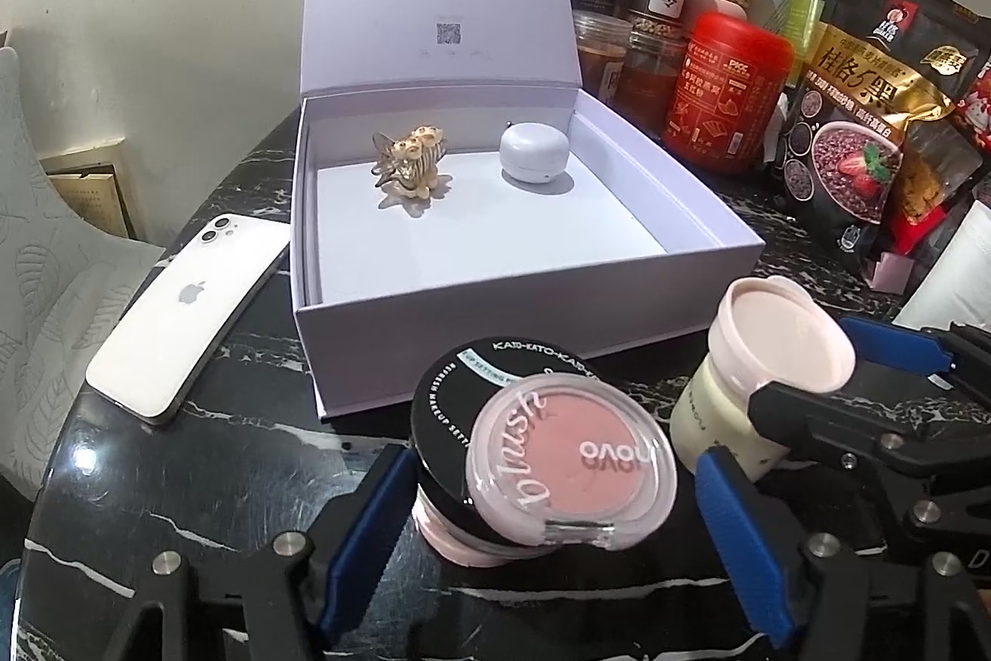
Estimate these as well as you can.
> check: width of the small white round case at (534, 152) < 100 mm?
yes
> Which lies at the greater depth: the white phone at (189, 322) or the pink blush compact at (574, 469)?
white phone
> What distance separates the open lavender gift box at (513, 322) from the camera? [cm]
18.4
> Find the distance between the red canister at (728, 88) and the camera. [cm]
36.0
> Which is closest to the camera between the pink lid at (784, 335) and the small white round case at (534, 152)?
pink lid
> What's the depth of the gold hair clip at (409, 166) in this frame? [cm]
26.6
